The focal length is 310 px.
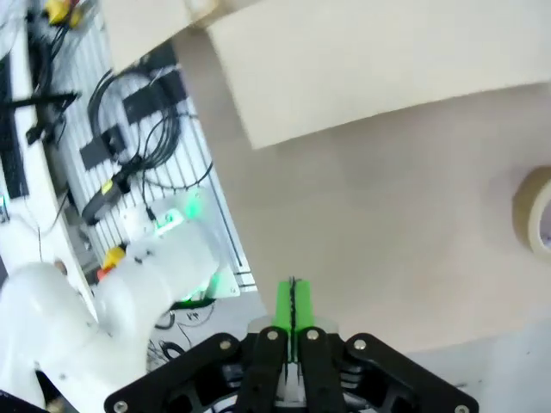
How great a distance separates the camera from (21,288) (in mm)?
255

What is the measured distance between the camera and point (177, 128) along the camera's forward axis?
55.3cm

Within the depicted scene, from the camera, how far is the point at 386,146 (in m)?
0.330

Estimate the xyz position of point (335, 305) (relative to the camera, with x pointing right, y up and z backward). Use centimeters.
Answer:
(8.4, -12.9, -41.3)

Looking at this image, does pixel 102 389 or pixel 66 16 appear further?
pixel 66 16

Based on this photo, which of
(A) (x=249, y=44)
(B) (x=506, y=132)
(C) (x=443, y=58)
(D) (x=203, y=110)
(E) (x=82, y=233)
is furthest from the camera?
(E) (x=82, y=233)

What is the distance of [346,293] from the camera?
40.3 cm

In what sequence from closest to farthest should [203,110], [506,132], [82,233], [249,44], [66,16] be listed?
1. [249,44]
2. [506,132]
3. [203,110]
4. [66,16]
5. [82,233]

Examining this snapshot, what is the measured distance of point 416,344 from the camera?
1.311ft

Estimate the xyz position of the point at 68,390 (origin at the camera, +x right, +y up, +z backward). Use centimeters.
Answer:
(-25.9, -22.1, -27.3)

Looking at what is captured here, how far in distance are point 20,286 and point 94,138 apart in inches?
16.99

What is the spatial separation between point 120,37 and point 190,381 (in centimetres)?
34.4

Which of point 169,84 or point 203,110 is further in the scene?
point 169,84

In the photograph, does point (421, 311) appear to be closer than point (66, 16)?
Yes

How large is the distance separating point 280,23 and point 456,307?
40.9cm

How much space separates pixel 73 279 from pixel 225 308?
0.449 meters

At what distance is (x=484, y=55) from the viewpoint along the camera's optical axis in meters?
0.185

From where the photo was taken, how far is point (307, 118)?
0.248 metres

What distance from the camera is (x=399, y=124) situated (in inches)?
12.50

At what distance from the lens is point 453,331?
0.376 metres

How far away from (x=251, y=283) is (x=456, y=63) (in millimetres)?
541

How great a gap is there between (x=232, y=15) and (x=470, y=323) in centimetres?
48.5

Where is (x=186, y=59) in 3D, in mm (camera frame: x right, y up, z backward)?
(-118, 202, -359)
